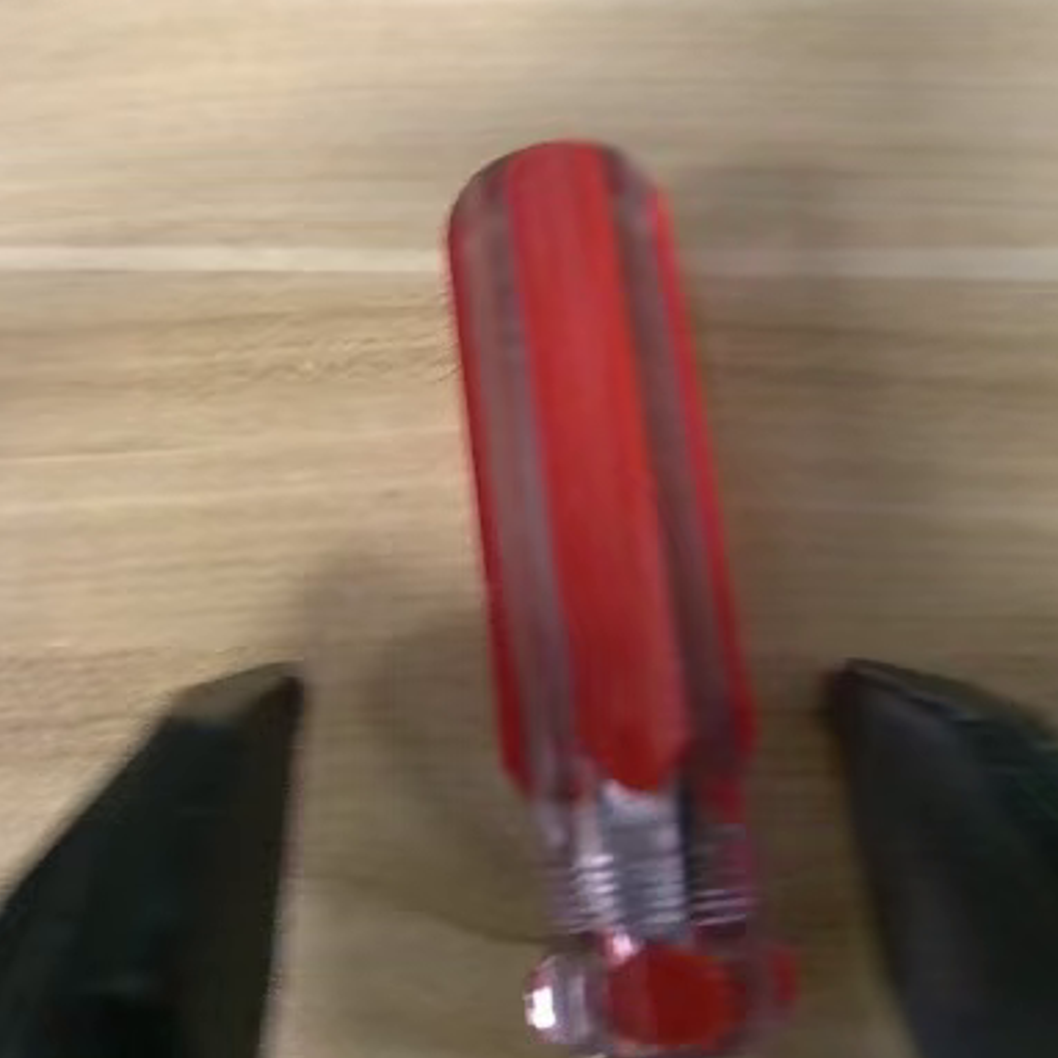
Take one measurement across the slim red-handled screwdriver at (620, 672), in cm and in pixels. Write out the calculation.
True size: about 2.3 cm
Edge pixels: (493, 691), (745, 654)
Size in the image = sqrt((745 - 493)^2 + (691 - 654)^2) = 255 px
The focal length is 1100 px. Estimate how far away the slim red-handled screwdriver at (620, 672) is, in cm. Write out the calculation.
Distance = focal length * true size / size in the image = 1100 * 2.3 / 255 = 9.9 cm
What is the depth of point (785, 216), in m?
0.125
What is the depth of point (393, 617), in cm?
11.7
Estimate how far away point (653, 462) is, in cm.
9.6
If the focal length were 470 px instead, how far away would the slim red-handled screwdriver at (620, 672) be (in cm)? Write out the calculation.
Distance = focal length * true size / size in the image = 470 * 2.3 / 255 = 4.2 cm
